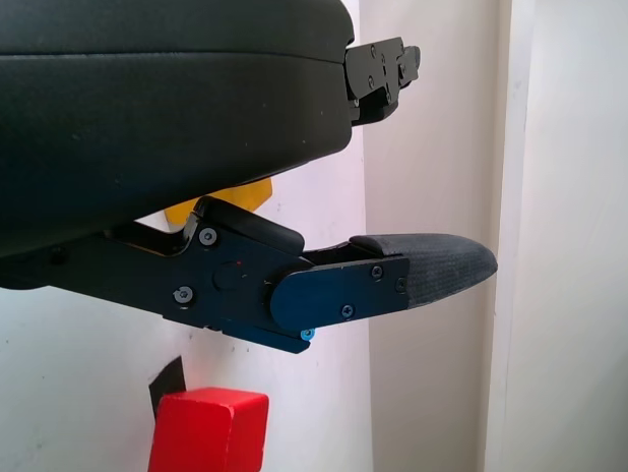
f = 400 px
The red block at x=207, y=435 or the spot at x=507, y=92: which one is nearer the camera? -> red block at x=207, y=435
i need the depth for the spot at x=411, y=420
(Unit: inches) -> 20.9
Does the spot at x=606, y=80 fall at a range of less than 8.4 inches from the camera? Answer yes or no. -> no
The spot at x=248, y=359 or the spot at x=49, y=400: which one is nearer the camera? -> spot at x=49, y=400
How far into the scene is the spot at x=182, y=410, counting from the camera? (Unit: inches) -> 7.3
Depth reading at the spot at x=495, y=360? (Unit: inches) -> 18.1
